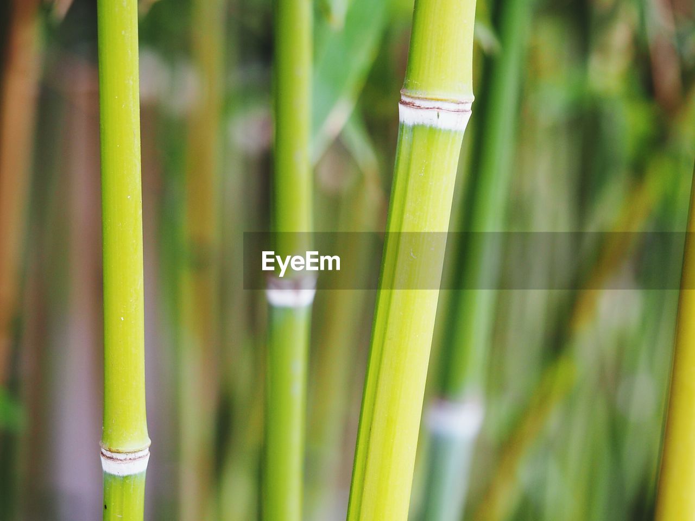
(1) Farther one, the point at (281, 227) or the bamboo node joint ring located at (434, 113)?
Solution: the point at (281, 227)
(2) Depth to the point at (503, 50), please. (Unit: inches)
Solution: 18.6 in
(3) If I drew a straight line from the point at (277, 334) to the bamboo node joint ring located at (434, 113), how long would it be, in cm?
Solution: 17.3 cm
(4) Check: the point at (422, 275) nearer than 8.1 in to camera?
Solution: no
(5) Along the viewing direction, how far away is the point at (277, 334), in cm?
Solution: 45.7 cm
